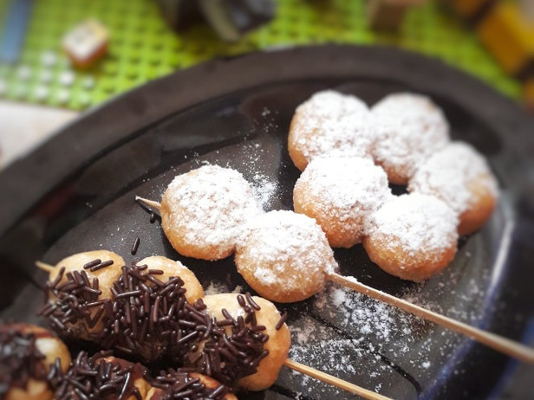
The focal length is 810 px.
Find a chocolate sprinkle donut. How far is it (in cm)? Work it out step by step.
Location: (153, 317)
Opposite edges: (113, 300), (205, 338)
Apparent span = √((205 − 113)² + (338 − 300)²) = 100 px
Real span ≈ 3.5 cm
Depth = focal length × real span ÷ apparent span = 810 × 3.5 ÷ 100 = 28.4 cm
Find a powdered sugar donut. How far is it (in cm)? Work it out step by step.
Location: (207, 211)
Opposite edges: (172, 246), (242, 176)
Apparent span = √((242 − 172)² + (246 − 176)²) = 99 px
Real span ≈ 3.7 cm
Depth = focal length × real span ÷ apparent span = 810 × 3.7 ÷ 99 = 30.3 cm
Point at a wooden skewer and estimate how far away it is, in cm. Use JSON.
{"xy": [354, 390], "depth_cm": 30.0}
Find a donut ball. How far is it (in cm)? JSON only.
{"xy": [11, 375], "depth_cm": 26.2}
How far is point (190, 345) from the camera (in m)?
0.286
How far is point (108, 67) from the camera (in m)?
0.382
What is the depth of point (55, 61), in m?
0.380
